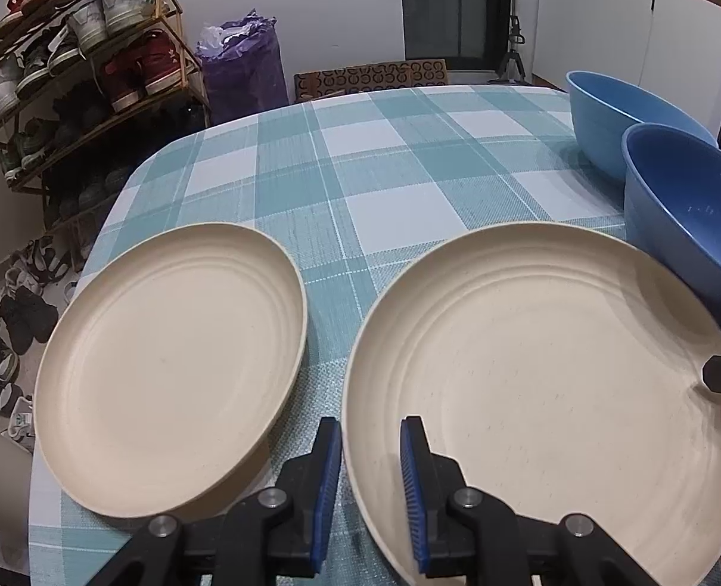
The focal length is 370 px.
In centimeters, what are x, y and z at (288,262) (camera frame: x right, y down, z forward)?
(-4.1, -1.8, 20.6)

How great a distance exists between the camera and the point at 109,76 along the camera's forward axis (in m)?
0.622

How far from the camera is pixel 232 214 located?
0.959 ft

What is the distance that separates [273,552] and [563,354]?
0.525ft

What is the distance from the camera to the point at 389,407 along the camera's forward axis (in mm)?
148

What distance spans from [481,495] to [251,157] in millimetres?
377

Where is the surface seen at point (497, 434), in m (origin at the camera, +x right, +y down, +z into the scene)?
(0.060, 0.061, 0.142)

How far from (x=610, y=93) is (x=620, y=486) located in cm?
39.5

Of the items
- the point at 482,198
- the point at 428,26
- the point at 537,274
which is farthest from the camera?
the point at 428,26

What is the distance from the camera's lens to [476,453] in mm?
138

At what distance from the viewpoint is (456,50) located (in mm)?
1587

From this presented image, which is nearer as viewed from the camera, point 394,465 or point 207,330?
point 394,465

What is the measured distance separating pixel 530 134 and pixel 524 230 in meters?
0.242

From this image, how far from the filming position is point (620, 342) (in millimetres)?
160

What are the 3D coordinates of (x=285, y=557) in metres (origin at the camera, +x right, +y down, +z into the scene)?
(-0.016, 0.053, 0.059)

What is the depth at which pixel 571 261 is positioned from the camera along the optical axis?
0.185 metres

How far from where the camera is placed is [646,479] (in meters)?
0.113

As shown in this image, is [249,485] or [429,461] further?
[249,485]

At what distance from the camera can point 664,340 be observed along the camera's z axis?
0.491 ft

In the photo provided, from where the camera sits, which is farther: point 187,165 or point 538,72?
point 538,72

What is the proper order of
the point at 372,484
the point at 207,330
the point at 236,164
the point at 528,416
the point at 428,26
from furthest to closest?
the point at 428,26, the point at 236,164, the point at 207,330, the point at 528,416, the point at 372,484

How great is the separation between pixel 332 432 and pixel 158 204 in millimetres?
327

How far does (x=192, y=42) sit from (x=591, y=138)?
106.4 cm
